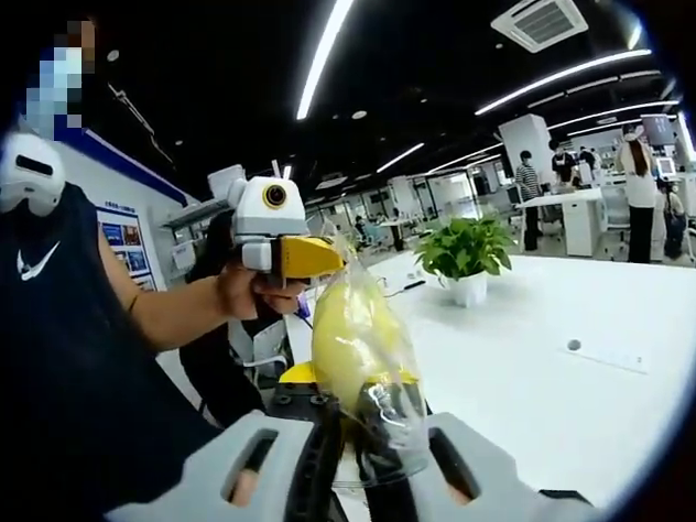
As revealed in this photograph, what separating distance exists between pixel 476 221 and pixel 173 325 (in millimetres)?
835

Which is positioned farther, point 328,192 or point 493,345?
point 328,192

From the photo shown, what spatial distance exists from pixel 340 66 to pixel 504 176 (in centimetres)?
461.1

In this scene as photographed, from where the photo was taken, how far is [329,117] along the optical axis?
3.00m

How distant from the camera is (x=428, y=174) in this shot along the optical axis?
5143 mm

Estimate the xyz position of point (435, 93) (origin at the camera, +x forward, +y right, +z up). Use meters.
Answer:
(2.675, 1.337, 2.561)

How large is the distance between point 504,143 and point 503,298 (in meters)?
5.49

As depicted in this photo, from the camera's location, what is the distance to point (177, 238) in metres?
2.53

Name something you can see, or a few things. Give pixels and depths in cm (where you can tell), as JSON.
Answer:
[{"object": "pale yellow silicone block", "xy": [348, 326]}, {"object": "potted plant", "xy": [463, 252], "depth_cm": 65.3}, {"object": "white table", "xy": [545, 382]}, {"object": "clear plastic bag", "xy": [383, 377]}]

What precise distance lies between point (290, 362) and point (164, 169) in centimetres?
302.7

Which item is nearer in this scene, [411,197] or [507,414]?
[507,414]

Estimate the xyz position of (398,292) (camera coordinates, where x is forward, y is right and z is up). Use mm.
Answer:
(1145, 252, -159)

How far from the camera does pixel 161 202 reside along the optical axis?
218.5cm

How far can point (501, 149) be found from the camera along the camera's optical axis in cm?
426.0

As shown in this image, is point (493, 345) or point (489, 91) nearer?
point (493, 345)

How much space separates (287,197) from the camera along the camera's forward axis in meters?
0.23

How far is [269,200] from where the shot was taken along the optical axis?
0.22 meters

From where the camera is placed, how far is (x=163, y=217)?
2.21 m
